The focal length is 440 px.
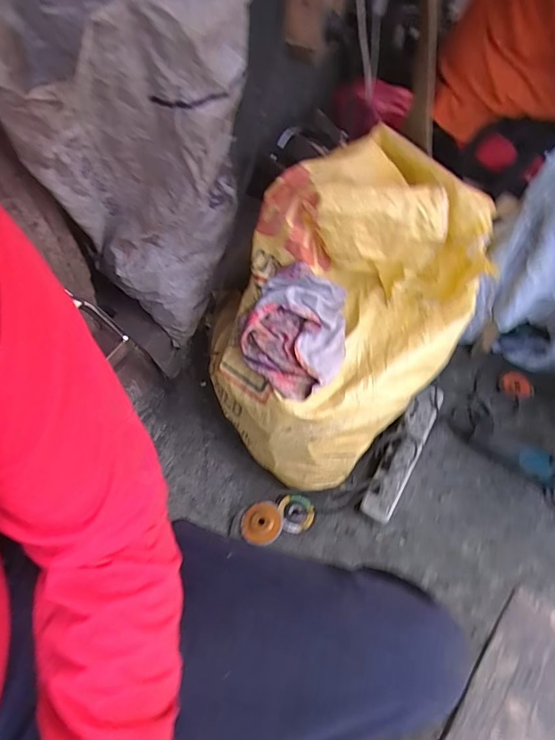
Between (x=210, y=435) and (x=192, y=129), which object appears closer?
(x=192, y=129)

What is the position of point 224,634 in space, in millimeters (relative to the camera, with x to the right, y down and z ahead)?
(-42, 208, 346)

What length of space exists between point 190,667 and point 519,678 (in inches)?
12.37

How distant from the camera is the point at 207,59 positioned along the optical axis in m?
0.58

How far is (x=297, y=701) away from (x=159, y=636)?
0.377ft

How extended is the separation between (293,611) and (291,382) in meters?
0.48

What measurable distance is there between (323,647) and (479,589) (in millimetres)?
641

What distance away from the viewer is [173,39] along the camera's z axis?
1.785ft

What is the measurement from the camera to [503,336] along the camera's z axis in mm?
1112

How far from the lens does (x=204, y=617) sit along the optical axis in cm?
35.3

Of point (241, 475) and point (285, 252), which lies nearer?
point (285, 252)

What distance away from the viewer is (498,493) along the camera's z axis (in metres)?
0.94

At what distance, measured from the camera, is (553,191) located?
0.76 m

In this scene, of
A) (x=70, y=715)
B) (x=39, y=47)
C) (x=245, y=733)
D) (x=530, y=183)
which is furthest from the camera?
(x=530, y=183)

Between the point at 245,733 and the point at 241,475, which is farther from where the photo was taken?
the point at 241,475

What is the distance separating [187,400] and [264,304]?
0.37 metres

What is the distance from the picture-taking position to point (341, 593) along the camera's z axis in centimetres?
36.5

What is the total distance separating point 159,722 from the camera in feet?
0.93

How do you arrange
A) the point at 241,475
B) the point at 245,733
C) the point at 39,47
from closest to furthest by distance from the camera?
the point at 245,733 < the point at 39,47 < the point at 241,475

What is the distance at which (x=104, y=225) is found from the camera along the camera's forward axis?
0.86 meters

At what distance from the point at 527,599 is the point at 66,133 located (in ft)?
2.63

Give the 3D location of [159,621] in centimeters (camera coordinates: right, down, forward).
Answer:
(-8.4, 17.8, 31.2)

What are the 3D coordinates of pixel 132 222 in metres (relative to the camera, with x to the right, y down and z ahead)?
(-0.276, -0.281, 0.839)
